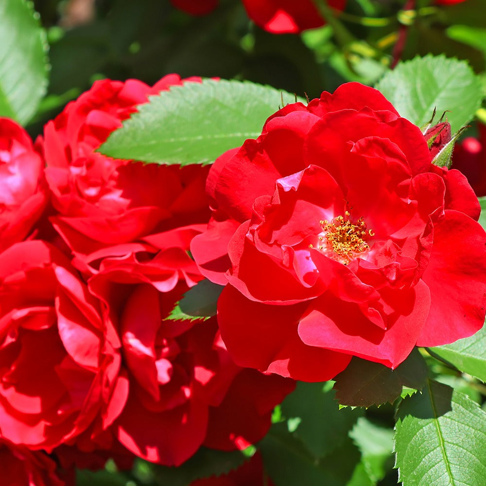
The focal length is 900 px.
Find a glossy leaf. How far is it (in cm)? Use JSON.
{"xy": [433, 89], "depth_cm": 18.5}
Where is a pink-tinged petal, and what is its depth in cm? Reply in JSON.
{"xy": [361, 332], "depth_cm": 14.8}
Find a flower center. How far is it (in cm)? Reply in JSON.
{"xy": [344, 238], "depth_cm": 16.8}
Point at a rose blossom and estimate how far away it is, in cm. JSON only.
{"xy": [177, 362], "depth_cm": 17.7}
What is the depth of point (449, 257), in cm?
14.8
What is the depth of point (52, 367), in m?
0.180
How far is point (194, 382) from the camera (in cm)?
17.5
